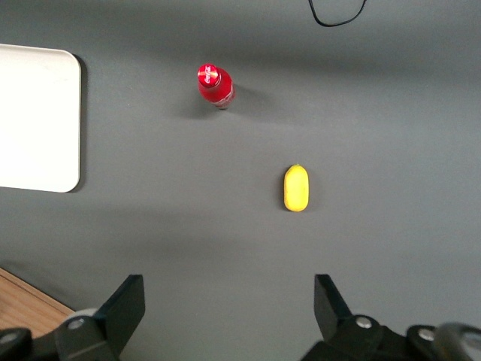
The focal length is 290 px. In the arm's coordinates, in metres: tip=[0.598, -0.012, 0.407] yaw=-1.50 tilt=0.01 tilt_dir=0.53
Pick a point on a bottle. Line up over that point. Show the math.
Bottle: pixel (216, 86)
Going straight down, the gripper lands at: (240, 182)
Gap right in the picture ≈ -0.026 m
Gap up in the picture ≈ 0.150 m
Picture right, in the arm's axes = (cos(yaw), sin(yaw)) = (cos(-1.50), sin(-1.50)) = (0.071, -0.997)
Picture up, in the arm's axes = (-sin(yaw), cos(yaw)) = (0.997, 0.071)
Move = gap right * picture right + gap up * picture up = -0.026 * (0.071, -0.997) + 0.150 * (0.997, 0.071) = (0.148, 0.037) m
New position = tip + move = (0.598, -0.012) + (0.148, 0.037) = (0.746, 0.025) m
Length of the move = sqrt(0.148^2 + 0.037^2) = 0.153 m
Lined up already (within 0.02 m)? 0.153 >= 0.02, so no
